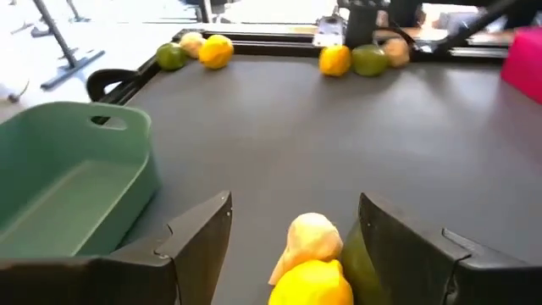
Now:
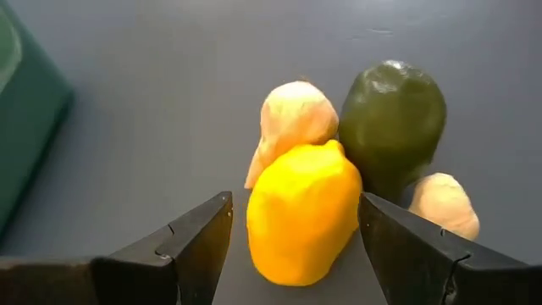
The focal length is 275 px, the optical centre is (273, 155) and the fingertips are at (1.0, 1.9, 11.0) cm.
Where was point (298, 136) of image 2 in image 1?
[312, 253]
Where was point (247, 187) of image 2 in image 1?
[271, 283]
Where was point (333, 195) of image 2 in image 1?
[329, 301]
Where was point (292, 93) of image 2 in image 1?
[312, 222]
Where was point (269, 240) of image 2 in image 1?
out of view
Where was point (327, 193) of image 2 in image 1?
[325, 299]
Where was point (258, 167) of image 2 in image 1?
[281, 269]
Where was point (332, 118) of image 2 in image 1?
[338, 243]
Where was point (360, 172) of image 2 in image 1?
[351, 286]
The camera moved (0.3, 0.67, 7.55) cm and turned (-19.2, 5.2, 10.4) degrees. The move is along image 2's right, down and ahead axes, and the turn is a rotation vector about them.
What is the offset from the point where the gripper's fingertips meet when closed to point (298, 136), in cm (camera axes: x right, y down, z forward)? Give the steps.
Same point in image 1: (312, 253)
Lens distortion: small
Without the rotation = (312, 253) rotated by (19.2, -5.2, -10.4) degrees = (293, 151)
Shift in y = 151 − 136 = 15 px
Pixels from centre = 151 − 155 = -4 px
Depth = (focal length × move down − pixels from centre × move ahead) ÷ shift = (275 × 0.67 − (-4) × 7.55) ÷ 15 = (184.25 − (-30.2)) ÷ 15 = 214.45 ÷ 15 = 14.3 cm
Right of the camera = (x − centre x) × depth ÷ focal length = (298 − 273) × 14.3 ÷ 275 = 1.3 cm
Down from the camera = (y − centre y) × depth ÷ focal length = (136 − 155) × 14.3 ÷ 275 = -1.0 cm
From the fingertips = (right, down, depth) − fingertips = (1.3, -1.0, 14.3) − (1.0, 1.9, 11.0) = (0.3, -2.9, 3.3) cm
Would closing now pinch that exact spot? no
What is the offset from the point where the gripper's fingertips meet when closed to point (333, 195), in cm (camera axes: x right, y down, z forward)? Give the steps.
Same point in image 1: (329, 301)
Lens distortion: small
Without the rotation = (329, 301) rotated by (19.2, -5.2, -10.4) degrees = (314, 188)
Shift in x = 314 − 333 = -19 px
Pixels from centre = 314 − 273 = 41 px
Depth = (focal length × move right − pixels from centre × move ahead) ÷ shift = (275 × 0.3 − 41 × 7.55) ÷ (-19) = (82.5 − 309.55) ÷ (-19) = -227.05 ÷ (-19) = 12.0 cm
Right of the camera = (x − centre x) × depth ÷ focal length = (333 − 273) × 12.0 ÷ 275 = 2.6 cm
Down from the camera = (y − centre y) × depth ÷ focal length = (195 − 155) × 12.0 ÷ 275 = 1.7 cm
From the fingertips = (right, down, depth) − fingertips = (2.6, 1.7, 12.0) − (1.0, 1.9, 11.0) = (1.6, -0.2, 1.0) cm
Would closing now pinch that exact spot? maybe
